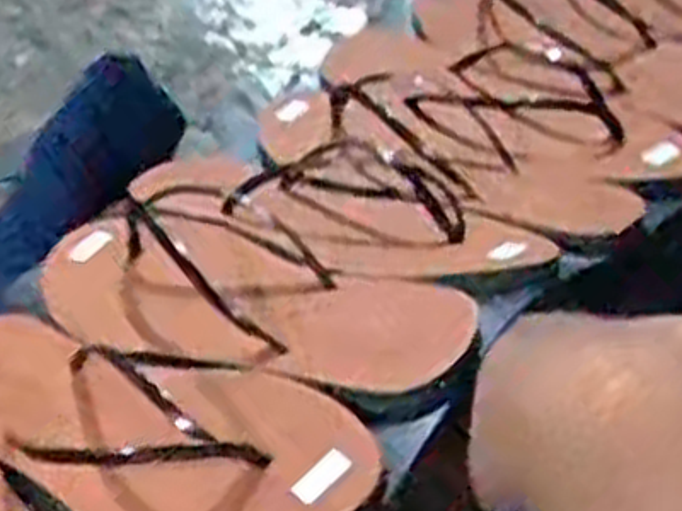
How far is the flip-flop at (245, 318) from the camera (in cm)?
60.5
